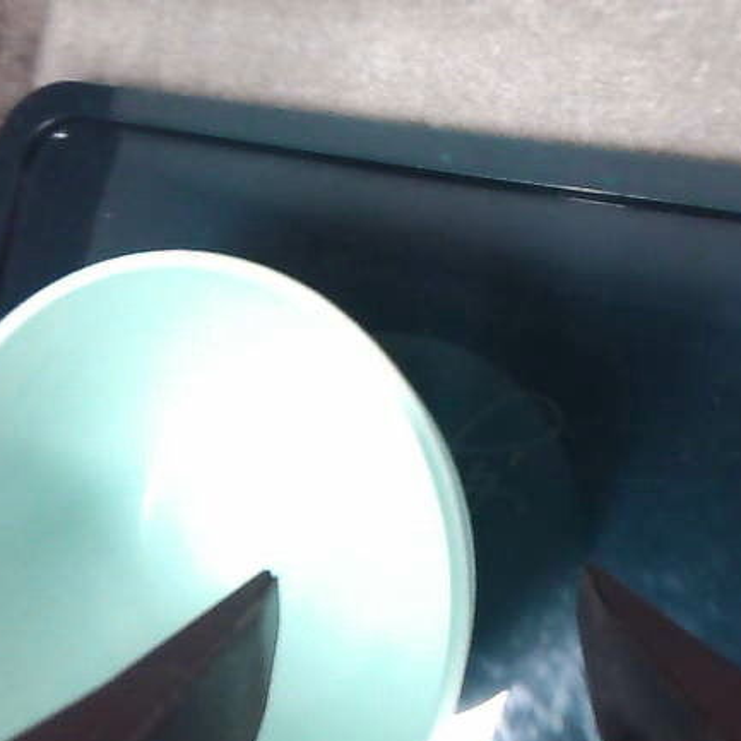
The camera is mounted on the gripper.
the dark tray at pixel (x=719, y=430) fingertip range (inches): 3.0
